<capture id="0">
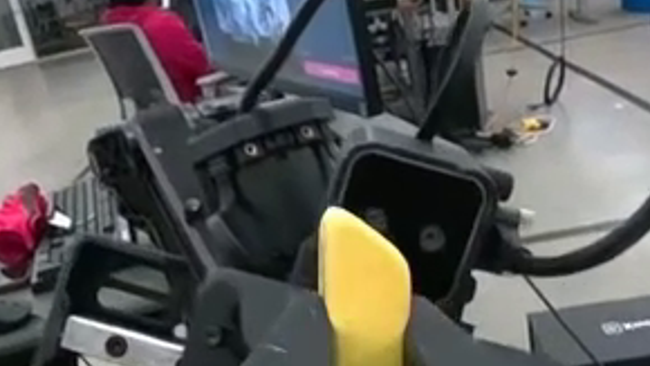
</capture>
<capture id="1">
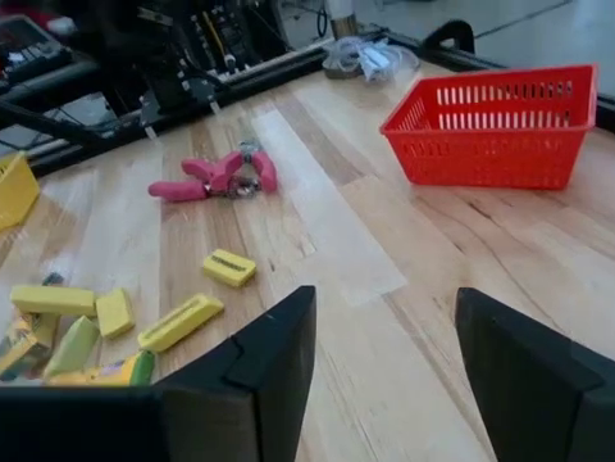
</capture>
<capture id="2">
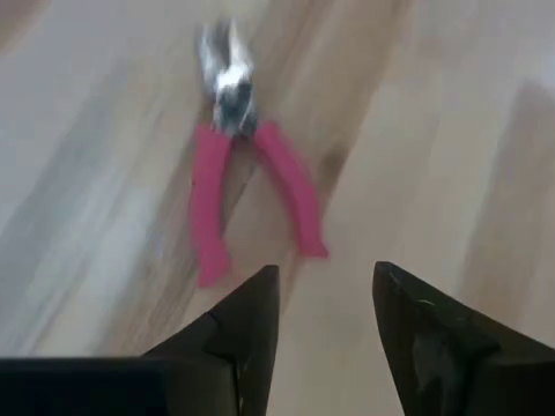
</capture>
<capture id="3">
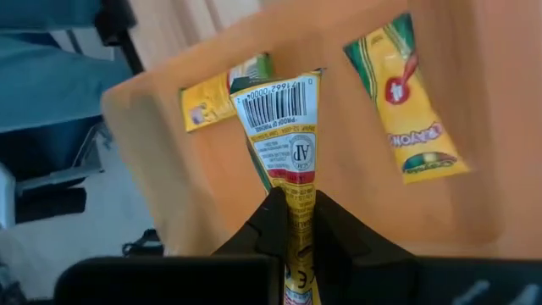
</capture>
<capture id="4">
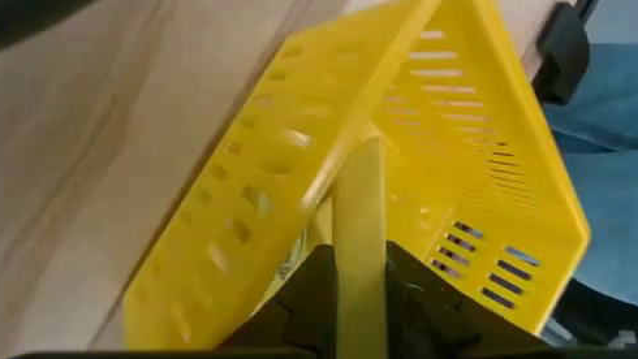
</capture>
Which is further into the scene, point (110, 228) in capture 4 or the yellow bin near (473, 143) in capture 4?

The yellow bin near (473, 143) in capture 4.

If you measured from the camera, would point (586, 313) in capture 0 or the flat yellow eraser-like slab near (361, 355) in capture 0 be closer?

The flat yellow eraser-like slab near (361, 355) in capture 0.

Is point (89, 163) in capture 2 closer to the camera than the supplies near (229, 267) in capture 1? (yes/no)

Yes.

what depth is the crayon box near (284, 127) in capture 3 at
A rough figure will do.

0.1 m.

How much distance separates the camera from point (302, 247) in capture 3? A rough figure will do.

0.1 m.

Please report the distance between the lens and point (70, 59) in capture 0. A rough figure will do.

6.0 m.

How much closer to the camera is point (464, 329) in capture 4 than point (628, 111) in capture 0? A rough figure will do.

4.1 m.

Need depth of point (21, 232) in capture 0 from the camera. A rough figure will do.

1.1 m.

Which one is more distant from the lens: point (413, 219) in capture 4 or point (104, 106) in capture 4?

Point (413, 219) in capture 4.

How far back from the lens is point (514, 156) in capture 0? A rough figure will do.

3.8 m.

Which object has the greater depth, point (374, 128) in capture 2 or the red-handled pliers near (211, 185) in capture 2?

Point (374, 128) in capture 2.

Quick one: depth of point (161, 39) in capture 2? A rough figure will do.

0.2 m.

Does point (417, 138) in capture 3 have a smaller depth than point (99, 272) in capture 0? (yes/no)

Yes.

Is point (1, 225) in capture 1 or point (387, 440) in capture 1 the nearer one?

Point (387, 440) in capture 1.

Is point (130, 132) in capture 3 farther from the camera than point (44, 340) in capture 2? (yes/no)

Yes.

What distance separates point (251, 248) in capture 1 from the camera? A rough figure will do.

0.4 m.

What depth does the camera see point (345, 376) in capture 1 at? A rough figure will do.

0.2 m.

